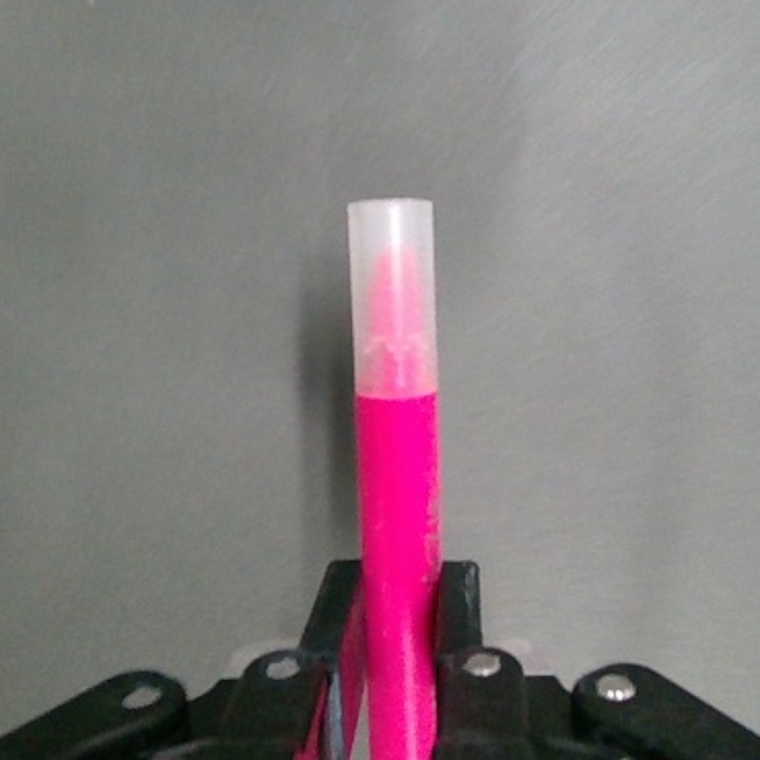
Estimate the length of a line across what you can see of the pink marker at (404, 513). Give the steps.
True size ≈ 1.4 cm
Edges: (361, 515), (437, 512)
Apparent size = √((437 - 361)² + (515 - 512)²) = 76 px
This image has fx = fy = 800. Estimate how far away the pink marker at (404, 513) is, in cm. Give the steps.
Depth = focal length × true size / apparent size = 800 × 1.4 / 76 = 14.7 cm
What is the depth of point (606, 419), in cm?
22.5
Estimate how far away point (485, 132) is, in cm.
21.7
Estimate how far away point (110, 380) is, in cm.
21.8
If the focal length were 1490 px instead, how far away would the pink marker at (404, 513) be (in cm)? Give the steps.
Depth = focal length × true size / apparent size = 1490 × 1.4 / 76 = 27.4 cm
